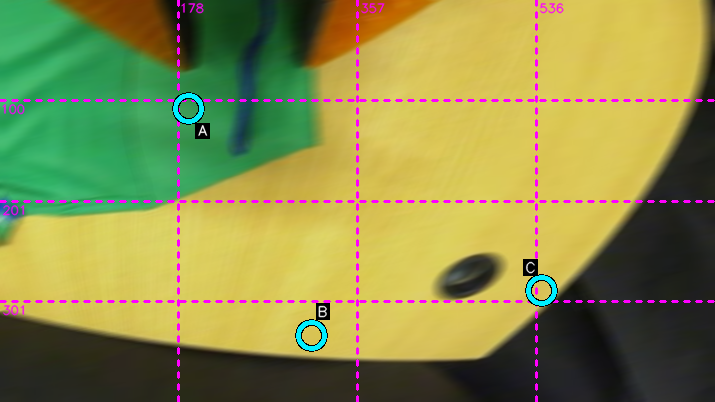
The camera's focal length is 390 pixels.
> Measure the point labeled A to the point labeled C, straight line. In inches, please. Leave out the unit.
14.3
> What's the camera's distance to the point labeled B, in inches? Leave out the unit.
12.5
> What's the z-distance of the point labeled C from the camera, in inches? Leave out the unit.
13.9
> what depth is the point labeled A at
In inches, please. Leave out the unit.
6.4
